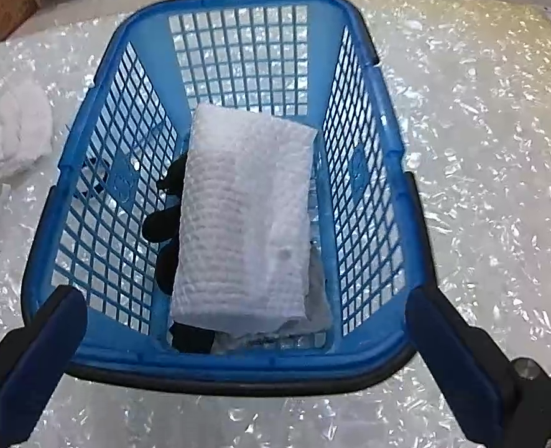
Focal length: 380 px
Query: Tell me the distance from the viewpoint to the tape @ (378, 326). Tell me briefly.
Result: I can't tell, because I don't see any tape.
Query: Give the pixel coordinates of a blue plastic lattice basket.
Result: (96, 151)
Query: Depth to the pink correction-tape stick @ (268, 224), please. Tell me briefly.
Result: There isn't a pink correction-tape stick in this view.
